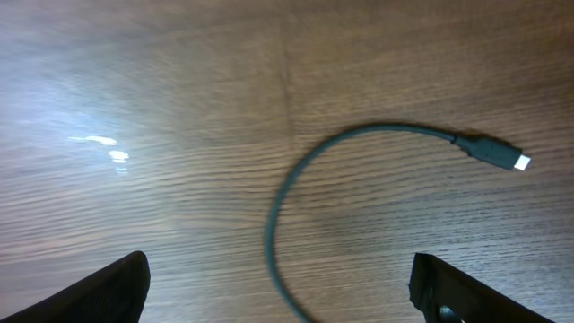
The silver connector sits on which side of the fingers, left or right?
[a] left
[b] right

[b]

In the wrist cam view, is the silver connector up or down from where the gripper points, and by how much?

7 mm up

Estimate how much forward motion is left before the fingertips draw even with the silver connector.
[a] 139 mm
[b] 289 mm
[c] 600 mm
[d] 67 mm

[d]

